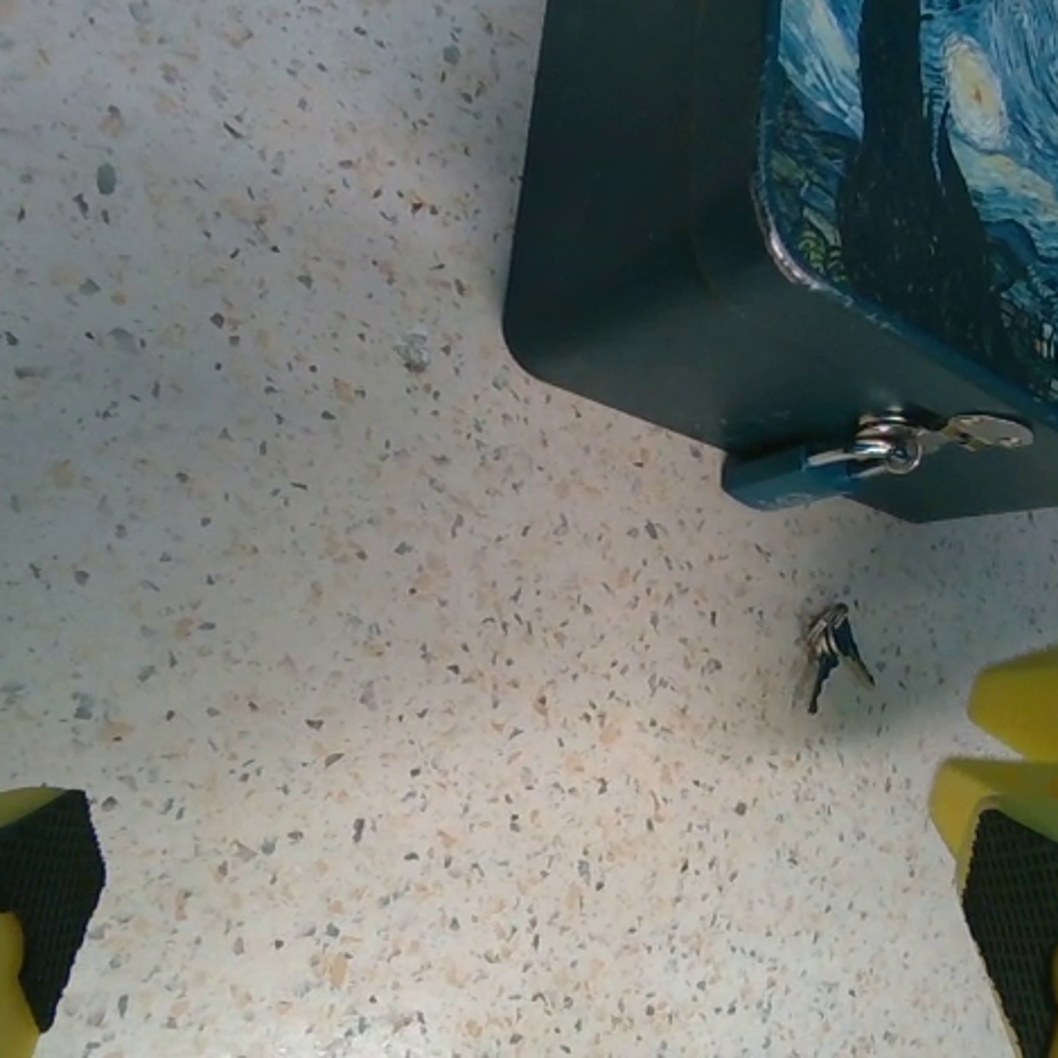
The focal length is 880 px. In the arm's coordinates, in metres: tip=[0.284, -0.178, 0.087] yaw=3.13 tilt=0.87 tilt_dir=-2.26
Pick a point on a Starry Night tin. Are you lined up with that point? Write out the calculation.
Starry Night tin: pixel (822, 201)
Where the gripper would land if it went straight down: (266, 766)
Error right in the picture ≈ 0.060 m
Error up in the picture ≈ 0.092 m
Picture right, in the arm's axes = (cos(yaw), sin(yaw)) = (cos(3.13), sin(3.13)) = (-1.000, 0.012)
Picture up, in the arm's axes = (-sin(yaw), cos(yaw)) = (-0.012, -1.000)
Move = error right · picture right + error up · picture up = 0.060 · (-1.000, 0.012) + 0.092 · (-0.012, -1.000) = (-0.061, -0.091) m
Target = tip + move = (0.284, -0.178) + (-0.061, -0.091) = (0.223, -0.269) m
Distance to move = √((-0.061)² + (-0.091)²) = 0.110 m
Lined up (within 0.02 m)? 0.110 ≥ 0.02, so no
